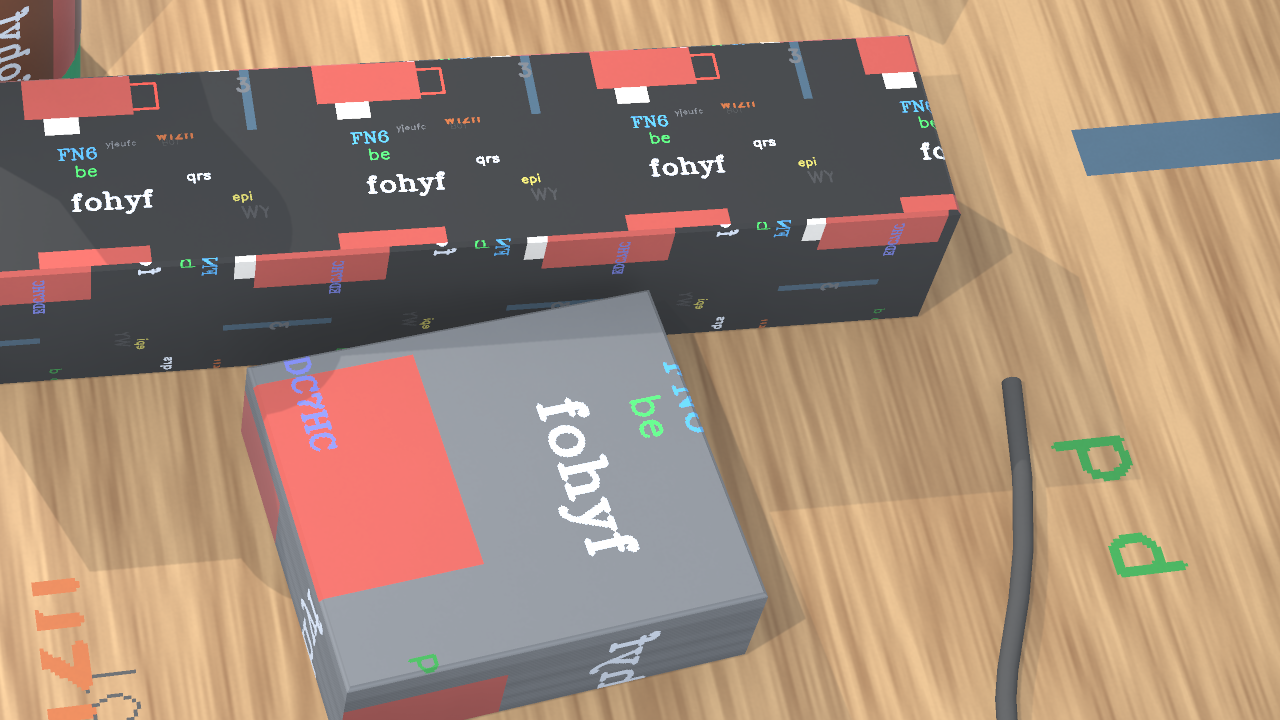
Measured from the camera, the box at <498, 513> is 560 mm away.
Of point <1194, 37> and point <193, 599>, the one farther from the camera is point <1194, 37>.
Measured from the camera, point <470, 282> is 586 mm away.
